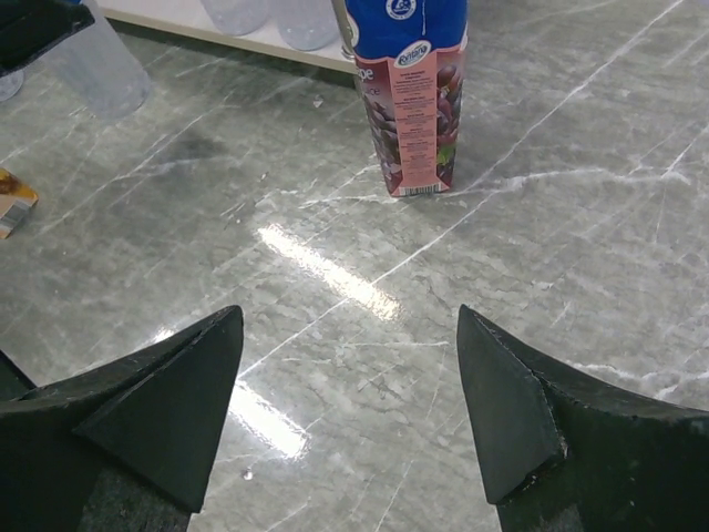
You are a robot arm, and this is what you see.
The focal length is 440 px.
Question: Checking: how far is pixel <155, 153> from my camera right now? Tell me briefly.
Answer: Pixel <155, 153> has a depth from the camera of 50.8 centimetres.

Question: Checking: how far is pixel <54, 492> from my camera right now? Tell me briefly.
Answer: Pixel <54, 492> has a depth from the camera of 6.4 centimetres.

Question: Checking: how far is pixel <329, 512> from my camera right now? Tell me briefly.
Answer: Pixel <329, 512> has a depth from the camera of 35.7 centimetres.

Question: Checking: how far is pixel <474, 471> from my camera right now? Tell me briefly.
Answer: Pixel <474, 471> has a depth from the camera of 34.9 centimetres.

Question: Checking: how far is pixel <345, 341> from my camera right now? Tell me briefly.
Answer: Pixel <345, 341> has a depth from the camera of 40.0 centimetres.

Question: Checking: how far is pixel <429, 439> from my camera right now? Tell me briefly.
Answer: Pixel <429, 439> has a depth from the camera of 36.2 centimetres.

